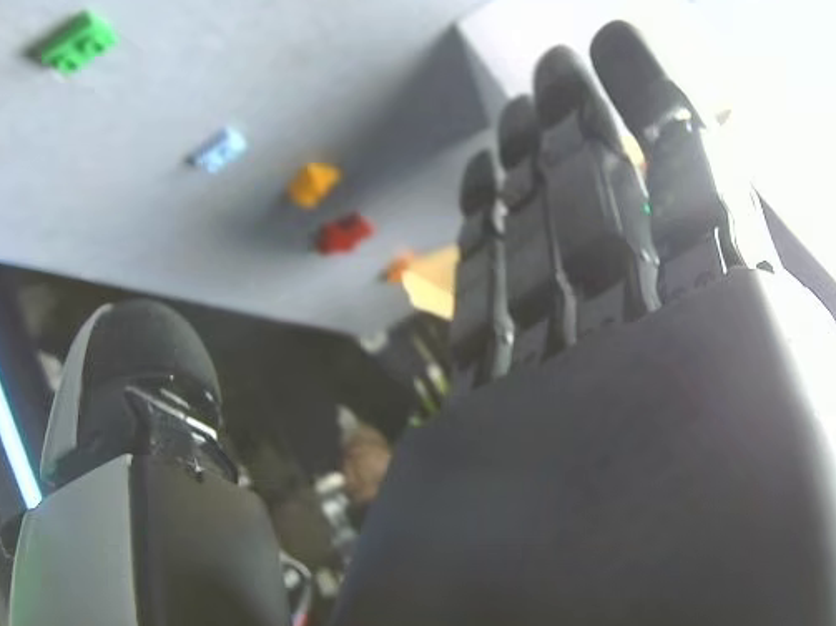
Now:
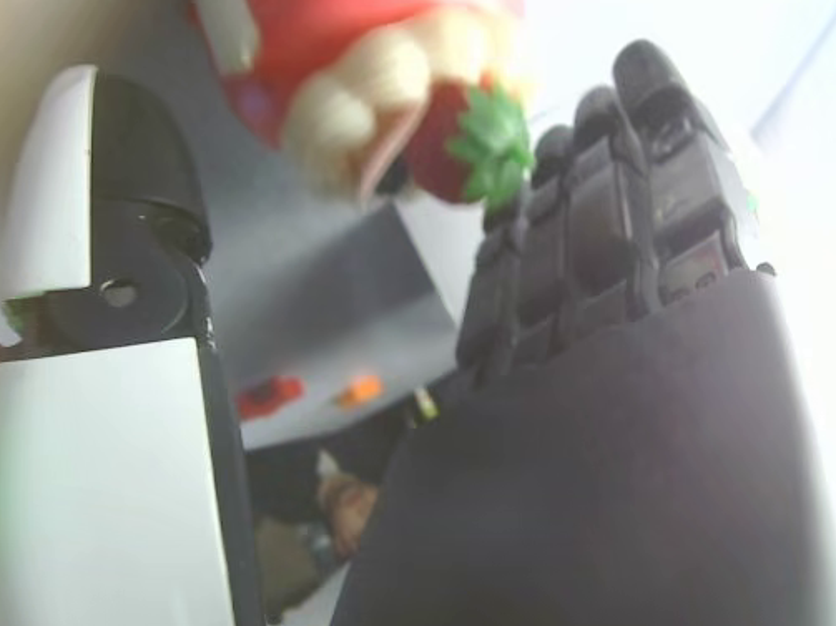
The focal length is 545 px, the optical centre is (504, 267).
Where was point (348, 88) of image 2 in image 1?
out of view
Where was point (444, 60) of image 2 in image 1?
out of view
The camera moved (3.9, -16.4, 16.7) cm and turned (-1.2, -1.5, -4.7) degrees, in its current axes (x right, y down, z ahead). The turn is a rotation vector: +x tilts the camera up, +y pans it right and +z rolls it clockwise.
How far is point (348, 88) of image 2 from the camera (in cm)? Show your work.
Match in image 1: out of view, so can't triangulate
Depth ~ 9.5 cm
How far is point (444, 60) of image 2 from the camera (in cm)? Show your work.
Match in image 1: out of view, so can't triangulate
Depth ~ 9.7 cm
